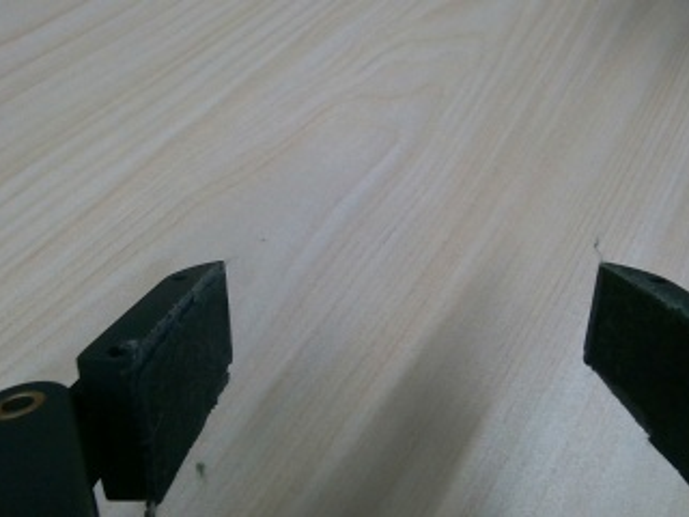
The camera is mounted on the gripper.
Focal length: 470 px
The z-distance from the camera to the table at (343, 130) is 16.8 cm.
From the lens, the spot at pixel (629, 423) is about 12.6 cm away.
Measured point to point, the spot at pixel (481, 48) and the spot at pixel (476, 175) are 6.6 cm apart.
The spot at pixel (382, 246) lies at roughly 14.8 cm from the camera.
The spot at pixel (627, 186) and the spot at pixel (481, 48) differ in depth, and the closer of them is the spot at pixel (627, 186).
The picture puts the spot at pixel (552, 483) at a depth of 11.9 cm.
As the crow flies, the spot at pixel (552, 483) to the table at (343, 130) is 12.8 cm.
